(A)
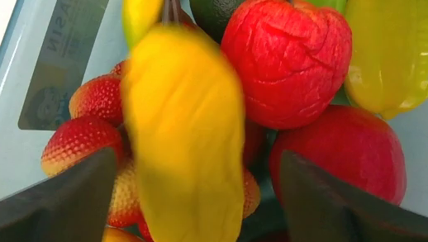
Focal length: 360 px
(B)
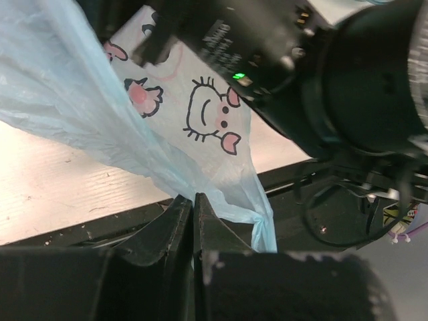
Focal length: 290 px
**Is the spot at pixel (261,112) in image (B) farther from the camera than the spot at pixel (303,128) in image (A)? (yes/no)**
no

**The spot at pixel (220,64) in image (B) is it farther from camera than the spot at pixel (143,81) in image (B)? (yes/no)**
no

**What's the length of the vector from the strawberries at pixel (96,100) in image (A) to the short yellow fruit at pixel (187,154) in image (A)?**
65 mm

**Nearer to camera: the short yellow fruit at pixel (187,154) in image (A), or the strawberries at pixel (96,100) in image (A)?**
the short yellow fruit

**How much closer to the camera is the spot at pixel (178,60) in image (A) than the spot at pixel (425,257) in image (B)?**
412 mm

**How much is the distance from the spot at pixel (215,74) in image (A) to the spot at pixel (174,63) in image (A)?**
19 mm

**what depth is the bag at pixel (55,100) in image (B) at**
247 mm

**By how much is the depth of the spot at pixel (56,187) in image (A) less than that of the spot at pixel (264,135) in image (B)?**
264 mm

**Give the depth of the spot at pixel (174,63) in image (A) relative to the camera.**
154 mm

